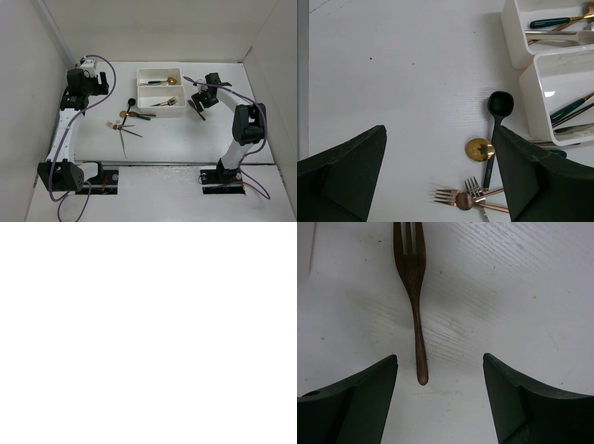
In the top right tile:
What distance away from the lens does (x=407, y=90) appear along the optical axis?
0.41 meters

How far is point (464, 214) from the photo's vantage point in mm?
375

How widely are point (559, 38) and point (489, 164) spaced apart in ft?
0.94

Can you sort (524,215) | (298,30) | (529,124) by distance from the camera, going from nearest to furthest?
1. (524,215)
2. (529,124)
3. (298,30)

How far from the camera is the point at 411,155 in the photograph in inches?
15.20

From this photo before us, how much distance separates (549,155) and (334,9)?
0.48 metres

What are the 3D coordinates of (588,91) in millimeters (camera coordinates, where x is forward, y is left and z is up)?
(423, -279, 37)

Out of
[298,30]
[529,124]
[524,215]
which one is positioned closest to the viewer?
[524,215]

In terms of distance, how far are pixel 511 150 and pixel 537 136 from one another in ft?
0.96

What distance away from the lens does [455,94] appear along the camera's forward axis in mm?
411

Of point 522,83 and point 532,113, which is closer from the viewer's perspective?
point 532,113

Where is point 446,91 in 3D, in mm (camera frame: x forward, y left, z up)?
(410, -1, 36)

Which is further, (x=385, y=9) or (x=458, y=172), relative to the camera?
(x=385, y=9)

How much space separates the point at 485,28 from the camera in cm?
43.9

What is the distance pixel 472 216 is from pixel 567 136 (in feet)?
0.72

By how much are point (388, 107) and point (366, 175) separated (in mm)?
292

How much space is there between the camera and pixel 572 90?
0.42 m

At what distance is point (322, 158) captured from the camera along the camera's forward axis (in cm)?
8.8

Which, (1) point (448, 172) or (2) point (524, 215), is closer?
(2) point (524, 215)

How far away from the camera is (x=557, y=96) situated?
1.368 feet

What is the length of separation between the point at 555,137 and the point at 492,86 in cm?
14.7

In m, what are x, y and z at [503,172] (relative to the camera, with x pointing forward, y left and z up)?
(0.126, -0.033, -0.035)

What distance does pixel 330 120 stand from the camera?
0.39 meters
